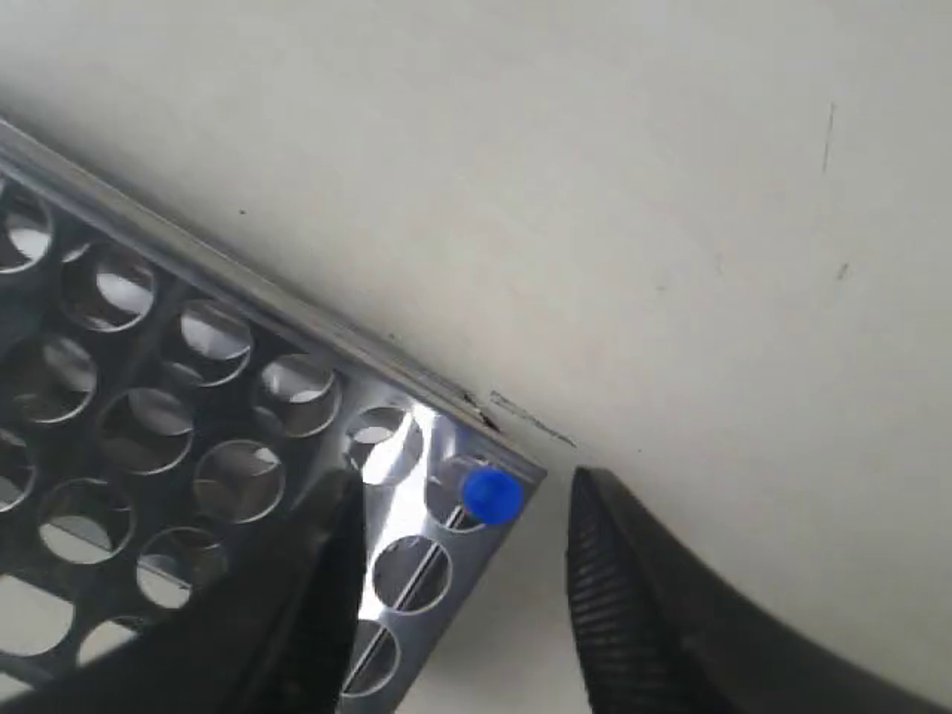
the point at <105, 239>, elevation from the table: 9 cm.
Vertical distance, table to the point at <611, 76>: 0 cm.
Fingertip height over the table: 16 cm.
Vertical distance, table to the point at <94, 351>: 9 cm.
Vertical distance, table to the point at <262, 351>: 9 cm.
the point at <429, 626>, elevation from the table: 9 cm.
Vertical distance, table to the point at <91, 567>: 9 cm.
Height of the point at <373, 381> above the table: 9 cm.
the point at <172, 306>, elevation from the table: 9 cm.
